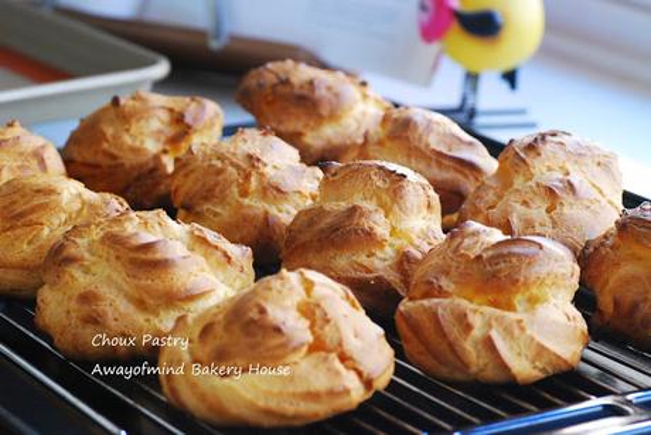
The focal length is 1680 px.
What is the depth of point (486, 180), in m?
0.598
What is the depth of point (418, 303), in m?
0.531
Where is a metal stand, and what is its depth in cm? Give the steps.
Location: (473, 112)
Endpoints: (435, 109), (534, 126)
Apparent size = sqrt((534 - 435)^2 + (126 - 109)^2) = 100 px
True size: about 4.9 cm
Depth = focal length * true size / apparent size = 1680 * 4.9 / 100 = 82.3 cm
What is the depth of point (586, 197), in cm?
58.0
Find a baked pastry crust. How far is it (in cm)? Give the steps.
Location: (286, 343)
Endpoints: (162, 374), (382, 337)
Apparent size = sqrt((382 - 162)^2 + (374 - 337)^2) = 223 px
True size: about 6.7 cm
Depth = focal length * true size / apparent size = 1680 * 6.7 / 223 = 50.5 cm
